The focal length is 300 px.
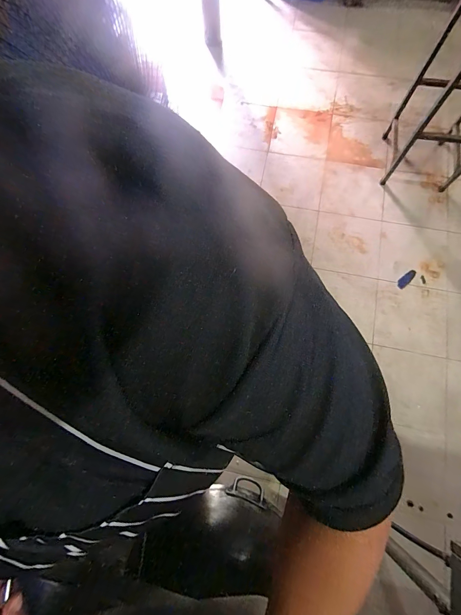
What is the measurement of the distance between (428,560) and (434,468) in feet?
1.48

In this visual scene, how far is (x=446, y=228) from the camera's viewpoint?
138.5cm

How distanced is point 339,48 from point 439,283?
1.56 metres

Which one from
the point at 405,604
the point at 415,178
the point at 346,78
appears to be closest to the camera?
the point at 405,604

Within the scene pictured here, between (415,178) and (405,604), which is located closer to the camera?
(405,604)

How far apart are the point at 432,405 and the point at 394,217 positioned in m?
0.85

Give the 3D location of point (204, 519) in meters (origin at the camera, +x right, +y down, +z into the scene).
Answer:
(-0.073, 0.596, 0.833)

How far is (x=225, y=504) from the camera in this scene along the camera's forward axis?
87.5cm

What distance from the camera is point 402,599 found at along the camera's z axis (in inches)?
39.81

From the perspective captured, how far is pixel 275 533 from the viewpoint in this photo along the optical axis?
80.5 centimetres

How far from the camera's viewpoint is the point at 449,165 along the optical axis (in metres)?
1.48

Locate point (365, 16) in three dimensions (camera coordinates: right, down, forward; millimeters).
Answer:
(821, -1765, 1795)

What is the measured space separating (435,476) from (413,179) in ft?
4.33

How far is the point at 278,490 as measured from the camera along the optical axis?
3.547 ft

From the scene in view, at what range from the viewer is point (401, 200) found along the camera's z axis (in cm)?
143.3

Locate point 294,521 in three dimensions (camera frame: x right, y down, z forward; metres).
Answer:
(0.179, 0.601, 0.832)

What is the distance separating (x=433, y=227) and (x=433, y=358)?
0.63 metres

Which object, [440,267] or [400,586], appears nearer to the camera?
[400,586]

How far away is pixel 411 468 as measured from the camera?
1114mm

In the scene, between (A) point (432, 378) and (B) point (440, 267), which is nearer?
(A) point (432, 378)

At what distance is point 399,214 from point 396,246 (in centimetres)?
17.4

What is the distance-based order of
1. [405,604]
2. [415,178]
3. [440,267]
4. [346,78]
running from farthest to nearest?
[346,78] > [415,178] > [440,267] > [405,604]

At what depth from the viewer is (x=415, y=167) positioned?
4.874ft
